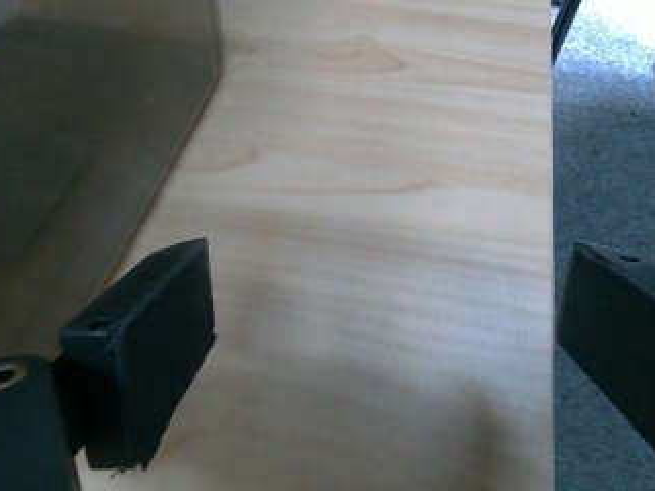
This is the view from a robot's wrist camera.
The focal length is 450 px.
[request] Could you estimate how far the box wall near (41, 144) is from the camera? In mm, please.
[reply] About 95mm.
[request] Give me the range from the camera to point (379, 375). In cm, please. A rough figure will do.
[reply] Somewhere near 12cm.
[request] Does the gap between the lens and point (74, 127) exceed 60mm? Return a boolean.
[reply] true
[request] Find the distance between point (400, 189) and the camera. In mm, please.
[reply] Looks like 156mm.
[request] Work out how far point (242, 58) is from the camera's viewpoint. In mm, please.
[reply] Looks like 196mm.
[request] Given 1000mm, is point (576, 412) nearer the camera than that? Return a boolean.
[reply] true
